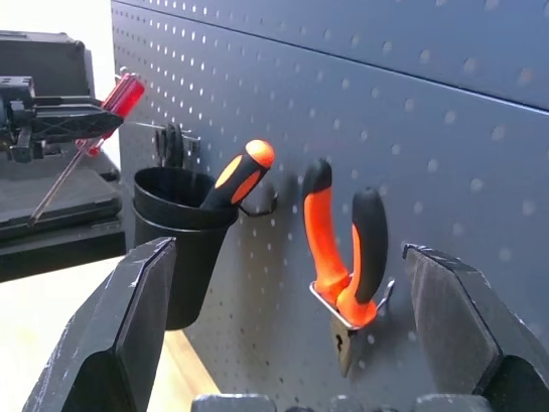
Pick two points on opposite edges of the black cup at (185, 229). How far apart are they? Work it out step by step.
Real span ≈ 13.2 cm
Endpoints: (185, 170), (185, 326)
Span in pixels = 326 - 170 = 156 px
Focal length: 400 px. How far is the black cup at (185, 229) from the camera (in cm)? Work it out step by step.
Distance = focal length * real span / span in pixels = 400 * 13.2 / 156 = 33.8 cm
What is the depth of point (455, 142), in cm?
19.3
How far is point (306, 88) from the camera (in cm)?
27.2
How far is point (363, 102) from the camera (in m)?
0.234
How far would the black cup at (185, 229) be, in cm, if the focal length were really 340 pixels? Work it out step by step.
Distance = focal length * real span / span in pixels = 340 * 13.2 / 156 = 28.8 cm
